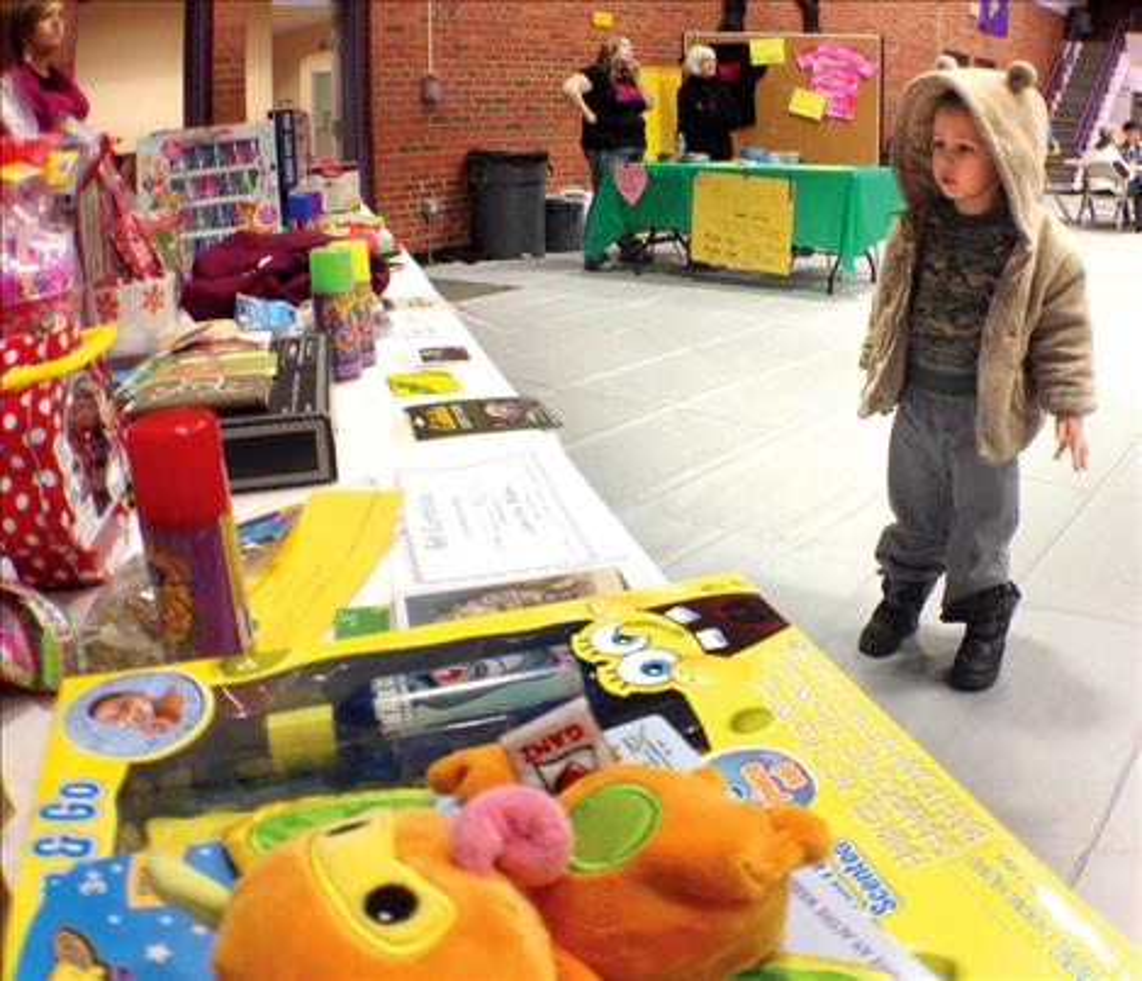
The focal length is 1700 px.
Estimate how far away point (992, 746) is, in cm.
271.9
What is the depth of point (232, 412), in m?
1.957
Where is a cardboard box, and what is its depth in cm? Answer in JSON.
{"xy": [286, 424], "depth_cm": 194.4}
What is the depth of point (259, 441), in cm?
194.4
